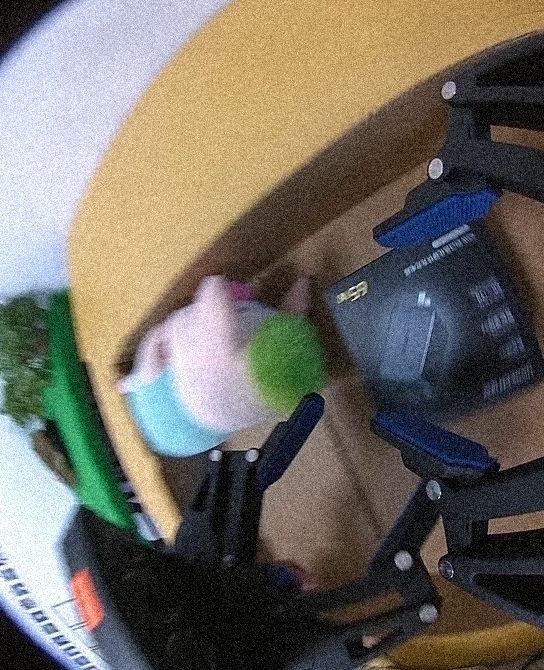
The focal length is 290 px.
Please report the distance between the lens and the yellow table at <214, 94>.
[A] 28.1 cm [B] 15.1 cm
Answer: A
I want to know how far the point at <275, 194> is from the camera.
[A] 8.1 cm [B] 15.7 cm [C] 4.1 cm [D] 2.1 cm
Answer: B
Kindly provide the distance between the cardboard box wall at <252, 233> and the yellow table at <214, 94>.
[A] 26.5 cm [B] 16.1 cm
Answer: A
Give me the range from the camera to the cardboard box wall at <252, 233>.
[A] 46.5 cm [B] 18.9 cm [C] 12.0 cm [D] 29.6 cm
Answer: B
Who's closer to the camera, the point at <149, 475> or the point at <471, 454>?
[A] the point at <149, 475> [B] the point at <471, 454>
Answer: B
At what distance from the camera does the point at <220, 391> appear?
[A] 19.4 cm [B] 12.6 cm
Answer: A
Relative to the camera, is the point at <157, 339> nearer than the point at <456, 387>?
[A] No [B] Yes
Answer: A
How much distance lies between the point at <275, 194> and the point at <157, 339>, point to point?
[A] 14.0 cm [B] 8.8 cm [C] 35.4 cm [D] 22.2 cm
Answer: A
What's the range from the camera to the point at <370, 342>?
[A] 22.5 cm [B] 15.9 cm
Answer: B
